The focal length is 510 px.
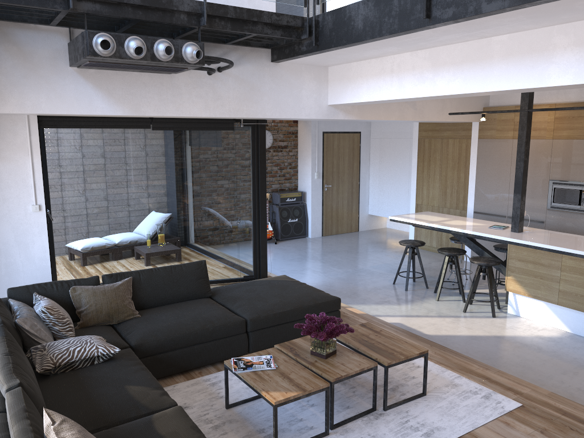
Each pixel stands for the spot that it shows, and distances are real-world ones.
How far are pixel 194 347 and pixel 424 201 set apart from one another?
606cm

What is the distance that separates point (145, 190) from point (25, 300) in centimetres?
236

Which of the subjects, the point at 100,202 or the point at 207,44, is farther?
the point at 100,202

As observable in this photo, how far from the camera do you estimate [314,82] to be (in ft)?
19.7

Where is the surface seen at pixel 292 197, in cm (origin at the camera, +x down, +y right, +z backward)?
(-59, 2, -1007)

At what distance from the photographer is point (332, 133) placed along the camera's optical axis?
33.4ft

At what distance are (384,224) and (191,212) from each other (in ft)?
20.0

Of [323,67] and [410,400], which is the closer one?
[410,400]

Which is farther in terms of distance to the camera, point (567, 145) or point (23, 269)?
point (567, 145)

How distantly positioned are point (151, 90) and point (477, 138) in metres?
5.24

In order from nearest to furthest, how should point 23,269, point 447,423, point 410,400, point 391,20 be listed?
1. point 447,423
2. point 410,400
3. point 391,20
4. point 23,269

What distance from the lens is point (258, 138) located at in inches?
248

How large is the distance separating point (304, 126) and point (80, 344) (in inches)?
294

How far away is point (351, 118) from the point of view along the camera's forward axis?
6407mm

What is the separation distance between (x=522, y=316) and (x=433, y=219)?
1758 mm

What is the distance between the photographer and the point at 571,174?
6.81 meters

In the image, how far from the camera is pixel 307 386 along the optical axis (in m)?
3.07

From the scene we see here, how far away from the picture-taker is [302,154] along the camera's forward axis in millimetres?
10223

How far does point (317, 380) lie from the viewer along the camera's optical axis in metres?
3.15

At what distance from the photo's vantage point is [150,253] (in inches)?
244

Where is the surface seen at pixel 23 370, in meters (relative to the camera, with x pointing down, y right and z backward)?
(0.77, -1.43, -2.70)

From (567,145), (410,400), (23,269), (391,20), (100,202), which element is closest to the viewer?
(410,400)

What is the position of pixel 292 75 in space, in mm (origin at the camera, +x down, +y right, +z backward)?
(-1745, 3, -5835)
